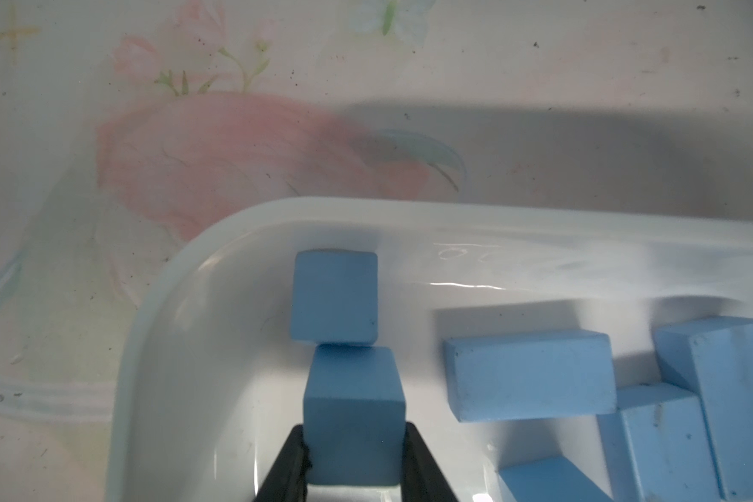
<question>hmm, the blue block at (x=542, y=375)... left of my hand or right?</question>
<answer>right</answer>
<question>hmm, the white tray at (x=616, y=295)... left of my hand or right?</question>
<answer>right</answer>
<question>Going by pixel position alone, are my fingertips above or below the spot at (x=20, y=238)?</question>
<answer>below</answer>
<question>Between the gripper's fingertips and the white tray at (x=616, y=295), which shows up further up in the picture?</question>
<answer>the white tray at (x=616, y=295)</answer>
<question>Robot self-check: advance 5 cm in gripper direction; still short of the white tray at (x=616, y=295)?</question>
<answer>no</answer>
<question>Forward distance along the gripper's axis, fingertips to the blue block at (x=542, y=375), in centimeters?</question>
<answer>around 1.9 cm</answer>
